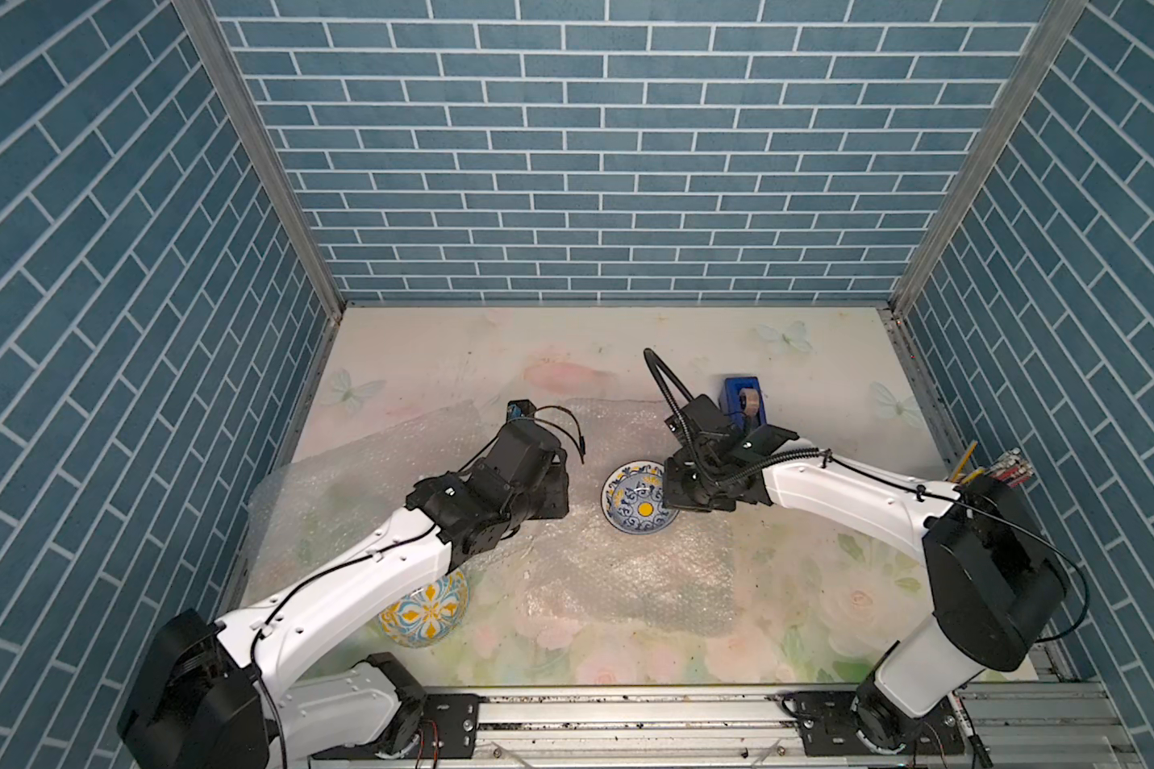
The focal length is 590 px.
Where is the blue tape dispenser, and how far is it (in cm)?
(733, 386), 102.5 cm
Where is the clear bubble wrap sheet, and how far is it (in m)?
(338, 475), 0.981 m
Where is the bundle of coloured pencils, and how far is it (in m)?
(962, 474), 0.854 m
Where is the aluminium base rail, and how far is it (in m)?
(1059, 725), 0.773 m
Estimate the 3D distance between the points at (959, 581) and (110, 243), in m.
0.92
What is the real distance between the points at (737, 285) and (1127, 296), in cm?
62.7
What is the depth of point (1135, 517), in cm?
72.9
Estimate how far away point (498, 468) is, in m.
0.61
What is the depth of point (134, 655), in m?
0.72
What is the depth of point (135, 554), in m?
0.73
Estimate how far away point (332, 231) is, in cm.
112.5
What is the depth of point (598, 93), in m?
0.93
